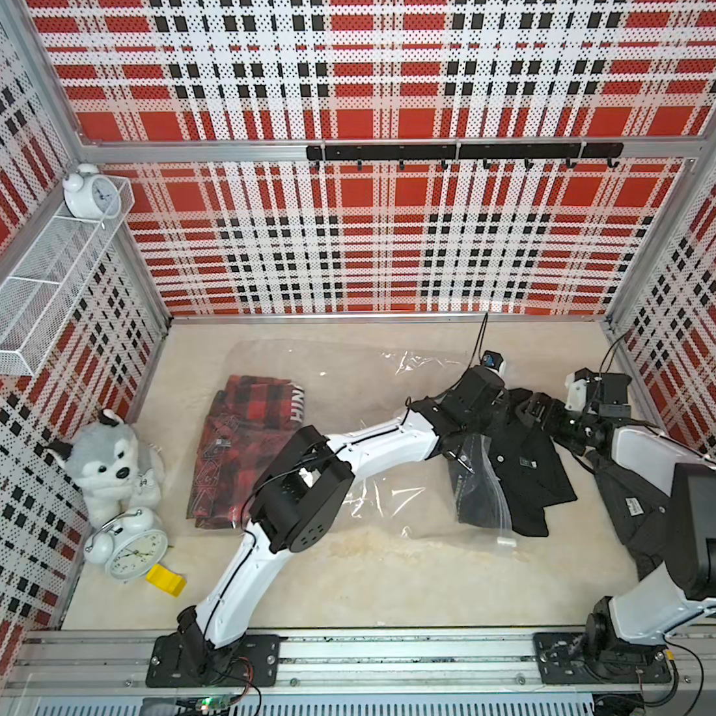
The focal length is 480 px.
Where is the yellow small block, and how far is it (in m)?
(163, 578), 0.815 m
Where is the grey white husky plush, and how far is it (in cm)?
(116, 472), 78.2 cm
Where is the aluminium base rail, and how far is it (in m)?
(330, 681), 0.742 m
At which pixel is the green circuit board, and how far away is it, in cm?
(219, 704), 70.0 cm
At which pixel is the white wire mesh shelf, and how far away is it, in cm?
(14, 334), 69.4 cm
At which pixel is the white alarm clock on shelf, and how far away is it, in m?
(88, 193), 0.813 m
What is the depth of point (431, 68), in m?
0.82
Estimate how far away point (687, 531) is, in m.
0.48
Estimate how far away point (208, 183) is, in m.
0.99
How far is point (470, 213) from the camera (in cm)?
106.2
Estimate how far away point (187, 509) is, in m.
0.89
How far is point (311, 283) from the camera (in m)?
1.22
